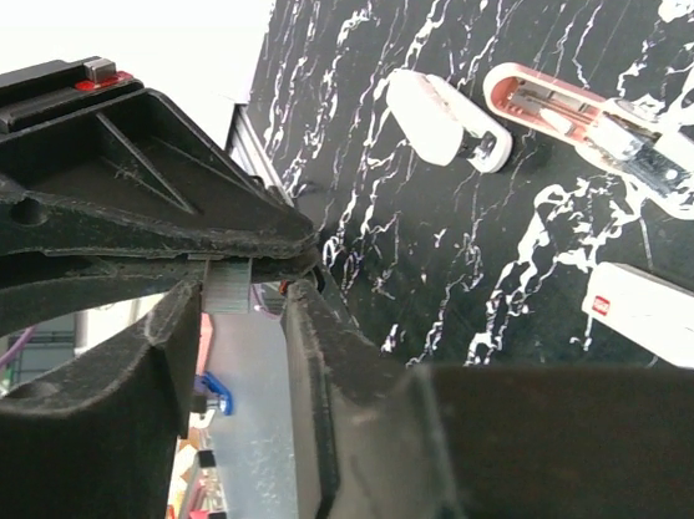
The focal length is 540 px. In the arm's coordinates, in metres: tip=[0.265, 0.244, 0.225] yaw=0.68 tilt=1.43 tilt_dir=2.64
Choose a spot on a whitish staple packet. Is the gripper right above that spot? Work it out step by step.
Whitish staple packet: at (657, 314)
Where the gripper would land: (692, 313)
Gap right in the picture: about -0.013 m
Gap up in the picture: about 0.001 m
Picture right, in the arm's axes = (cos(yaw), sin(yaw)) = (cos(0.68), sin(0.68)) = (0.778, 0.629)
Picture up, in the arm's axes = (-sin(yaw), cos(yaw)) = (-0.629, 0.778)
Move = gap right * picture right + gap up * picture up = -0.013 * (0.778, 0.629) + 0.001 * (-0.629, 0.778) = (-0.011, -0.007) m
New position = tip + move = (0.265, 0.244) + (-0.011, -0.007) = (0.254, 0.237) m
Length of the move = sqrt((-0.011)^2 + (-0.007)^2) = 0.013 m
Lined up (within 0.02 m)? 0.013 < 0.02, so yes
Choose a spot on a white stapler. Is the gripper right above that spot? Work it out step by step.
White stapler: at (445, 121)
Where the gripper would land: (692, 313)
Gap right in the picture: about -0.096 m
Gap up in the picture: about 0.126 m
Picture right, in the arm's axes = (cos(yaw), sin(yaw)) = (cos(0.68), sin(0.68)) = (0.778, 0.629)
Picture up, in the arm's axes = (-sin(yaw), cos(yaw)) = (-0.629, 0.778)
Move = gap right * picture right + gap up * picture up = -0.096 * (0.778, 0.629) + 0.126 * (-0.629, 0.778) = (-0.154, 0.038) m
New position = tip + move = (0.265, 0.244) + (-0.154, 0.038) = (0.111, 0.282) m
Length of the move = sqrt((-0.154)^2 + 0.038^2) = 0.159 m
Lined up (within 0.02 m)? 0.159 >= 0.02, so no
